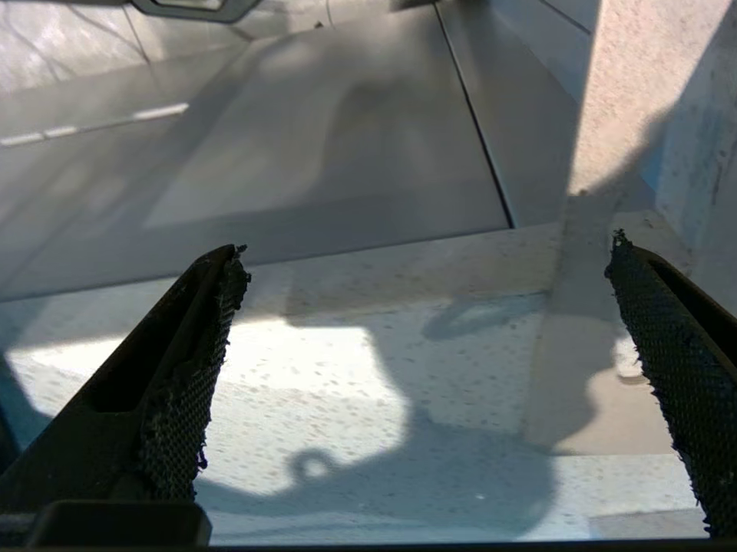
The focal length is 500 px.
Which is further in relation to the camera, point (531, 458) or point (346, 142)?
point (346, 142)

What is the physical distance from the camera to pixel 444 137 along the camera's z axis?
37.9 cm

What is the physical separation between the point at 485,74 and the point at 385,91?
9.8 centimetres

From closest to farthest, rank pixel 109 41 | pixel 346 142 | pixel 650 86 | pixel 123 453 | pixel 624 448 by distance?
pixel 123 453, pixel 650 86, pixel 624 448, pixel 346 142, pixel 109 41

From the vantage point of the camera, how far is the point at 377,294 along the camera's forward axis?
205mm

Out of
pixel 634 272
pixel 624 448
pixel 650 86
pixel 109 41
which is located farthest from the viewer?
pixel 109 41

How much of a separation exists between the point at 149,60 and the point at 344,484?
2.953ft

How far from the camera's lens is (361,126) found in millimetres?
429

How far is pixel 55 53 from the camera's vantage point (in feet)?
3.012

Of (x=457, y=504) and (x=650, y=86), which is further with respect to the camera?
(x=457, y=504)

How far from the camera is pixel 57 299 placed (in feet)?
0.814

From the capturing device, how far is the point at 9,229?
0.391 m

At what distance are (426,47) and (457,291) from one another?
0.499 meters

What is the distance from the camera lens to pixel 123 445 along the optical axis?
0.070 meters

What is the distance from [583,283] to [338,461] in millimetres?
158

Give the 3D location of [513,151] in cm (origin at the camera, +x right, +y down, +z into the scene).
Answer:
(9.9, -8.6, 33.8)

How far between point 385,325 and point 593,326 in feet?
0.267

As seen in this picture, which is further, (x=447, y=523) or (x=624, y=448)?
(x=447, y=523)

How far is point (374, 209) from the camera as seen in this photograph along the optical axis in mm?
310

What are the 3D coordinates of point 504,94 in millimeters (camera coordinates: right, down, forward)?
(117, -157, 426)

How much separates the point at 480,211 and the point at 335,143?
169 mm

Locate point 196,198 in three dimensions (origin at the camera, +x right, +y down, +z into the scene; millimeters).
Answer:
(-128, -58, 374)

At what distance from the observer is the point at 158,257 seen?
312 mm
